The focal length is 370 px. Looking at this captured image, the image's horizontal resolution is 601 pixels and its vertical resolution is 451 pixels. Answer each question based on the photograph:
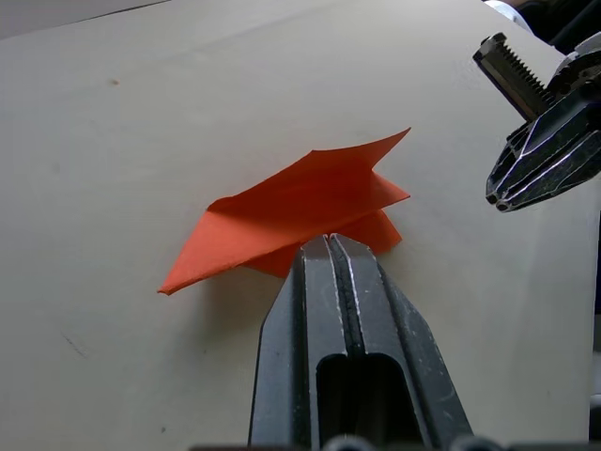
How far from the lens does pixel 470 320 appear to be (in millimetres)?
205

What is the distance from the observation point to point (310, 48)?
32.6 cm

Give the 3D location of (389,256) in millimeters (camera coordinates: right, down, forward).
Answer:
(53, 20, 213)

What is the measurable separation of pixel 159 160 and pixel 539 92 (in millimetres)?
192

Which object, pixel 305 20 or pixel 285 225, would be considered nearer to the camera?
pixel 285 225

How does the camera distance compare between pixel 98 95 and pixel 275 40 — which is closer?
pixel 98 95

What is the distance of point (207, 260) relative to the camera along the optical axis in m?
0.151

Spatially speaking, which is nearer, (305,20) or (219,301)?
(219,301)

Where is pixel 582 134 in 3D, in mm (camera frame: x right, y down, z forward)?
(117, -35, 149)

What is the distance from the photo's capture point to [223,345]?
156 millimetres

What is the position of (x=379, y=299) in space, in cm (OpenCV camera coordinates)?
(1.5, 1.4, 6.8)

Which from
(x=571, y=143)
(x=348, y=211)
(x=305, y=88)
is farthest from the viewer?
(x=305, y=88)

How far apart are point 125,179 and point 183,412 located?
0.373 feet

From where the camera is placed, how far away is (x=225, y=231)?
0.164 m

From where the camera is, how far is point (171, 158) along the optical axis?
0.204 metres

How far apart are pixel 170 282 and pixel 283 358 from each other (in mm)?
93

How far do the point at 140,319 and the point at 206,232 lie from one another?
0.045 m

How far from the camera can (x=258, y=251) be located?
0.158 metres

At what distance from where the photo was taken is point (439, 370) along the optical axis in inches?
2.41

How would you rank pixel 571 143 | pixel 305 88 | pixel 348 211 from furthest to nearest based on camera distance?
pixel 305 88 > pixel 348 211 > pixel 571 143

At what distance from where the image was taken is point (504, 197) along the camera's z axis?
5.61 inches

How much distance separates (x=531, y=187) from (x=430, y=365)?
4.43 inches

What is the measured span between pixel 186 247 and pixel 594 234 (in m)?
0.321
